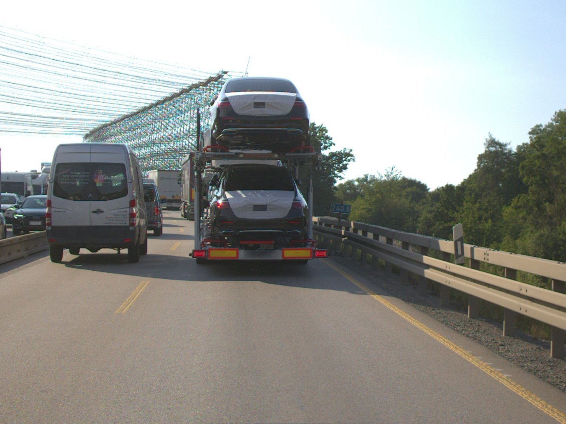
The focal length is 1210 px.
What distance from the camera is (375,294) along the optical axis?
19108mm

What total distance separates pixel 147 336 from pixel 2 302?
4.51 meters

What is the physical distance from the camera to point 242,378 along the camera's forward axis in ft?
33.5

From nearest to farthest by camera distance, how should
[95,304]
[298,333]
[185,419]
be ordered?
[185,419] → [298,333] → [95,304]

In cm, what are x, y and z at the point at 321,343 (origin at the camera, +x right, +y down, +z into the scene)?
(40, 137, 1269)

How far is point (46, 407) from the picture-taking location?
8.73 meters

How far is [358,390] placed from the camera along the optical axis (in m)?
9.67

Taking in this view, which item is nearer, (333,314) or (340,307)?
(333,314)

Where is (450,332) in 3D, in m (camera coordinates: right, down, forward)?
(1.92, 1.37, 13.92)

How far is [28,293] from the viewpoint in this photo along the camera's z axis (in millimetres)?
18385

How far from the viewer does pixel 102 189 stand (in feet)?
84.1

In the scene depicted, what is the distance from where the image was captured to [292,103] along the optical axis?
2204cm

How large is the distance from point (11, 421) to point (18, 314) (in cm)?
737

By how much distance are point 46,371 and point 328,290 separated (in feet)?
32.4

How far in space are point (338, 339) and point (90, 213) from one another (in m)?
13.4

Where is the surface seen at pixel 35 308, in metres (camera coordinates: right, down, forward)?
(-3.30, 1.28, 16.13)

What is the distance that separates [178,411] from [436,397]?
2.03m

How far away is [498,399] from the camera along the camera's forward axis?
9180 mm

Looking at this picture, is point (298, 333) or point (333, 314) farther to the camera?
point (333, 314)

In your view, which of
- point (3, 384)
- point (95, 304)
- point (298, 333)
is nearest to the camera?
point (3, 384)

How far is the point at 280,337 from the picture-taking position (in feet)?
43.5

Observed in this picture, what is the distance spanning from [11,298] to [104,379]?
7.98 meters
